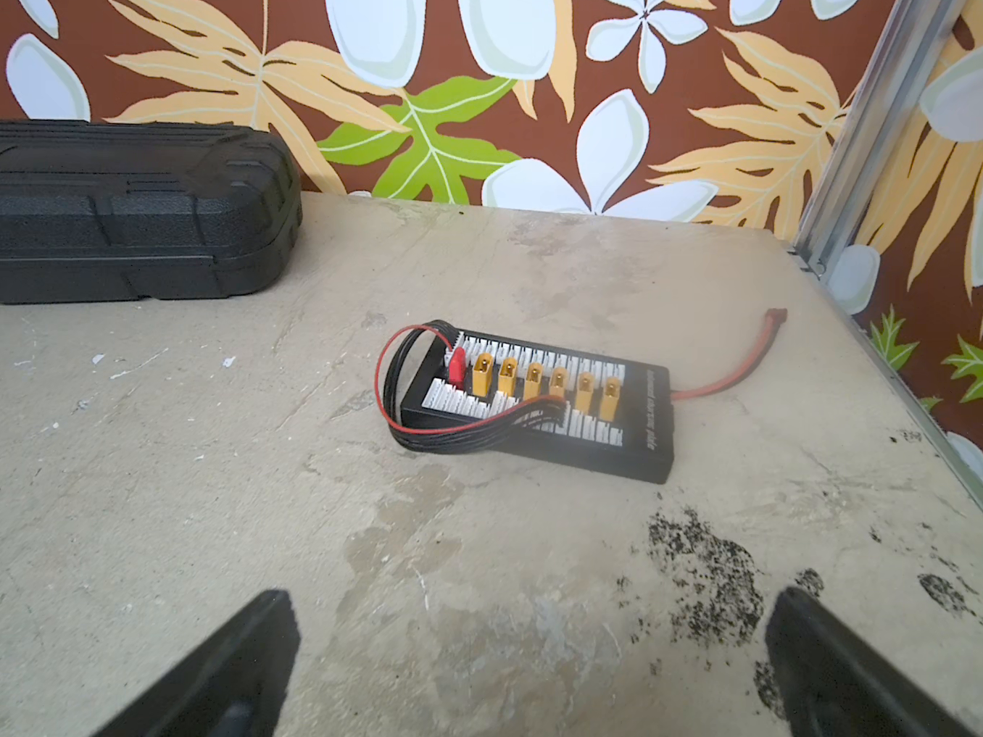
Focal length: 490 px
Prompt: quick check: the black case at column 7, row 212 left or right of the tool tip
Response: Looks like left.

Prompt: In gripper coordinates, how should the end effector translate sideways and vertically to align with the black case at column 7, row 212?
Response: Go 293 millimeters to the left and 26 millimeters up.

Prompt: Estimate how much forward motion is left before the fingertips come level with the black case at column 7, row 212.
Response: Something like 206 millimeters.

